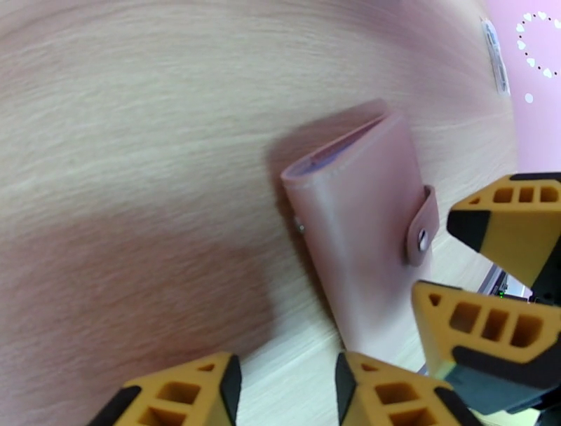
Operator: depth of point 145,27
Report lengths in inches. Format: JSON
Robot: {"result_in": 2.5}
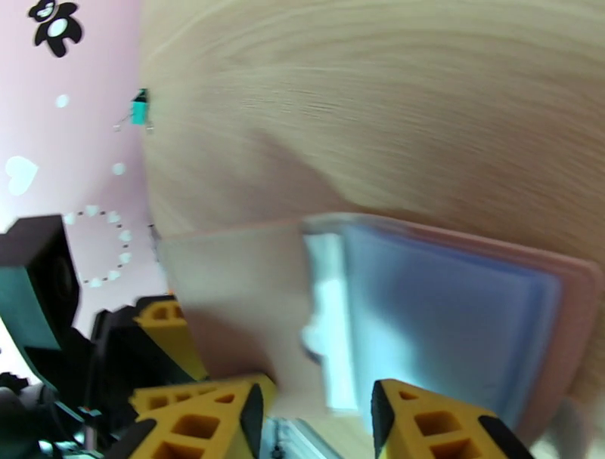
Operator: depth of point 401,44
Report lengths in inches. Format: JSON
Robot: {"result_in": 2.9}
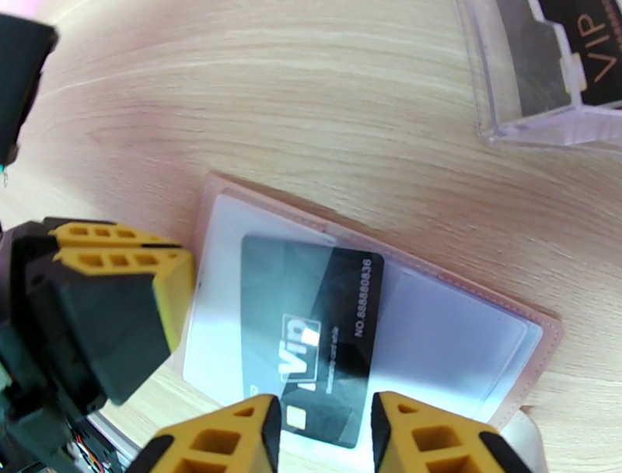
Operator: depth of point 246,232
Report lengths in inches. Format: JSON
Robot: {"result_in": 5.1}
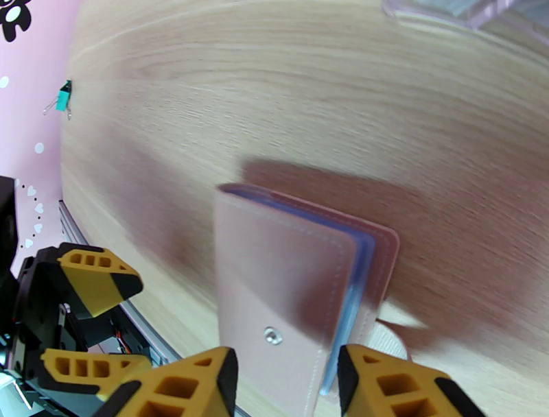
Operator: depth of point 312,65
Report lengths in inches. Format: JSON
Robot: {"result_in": 4.0}
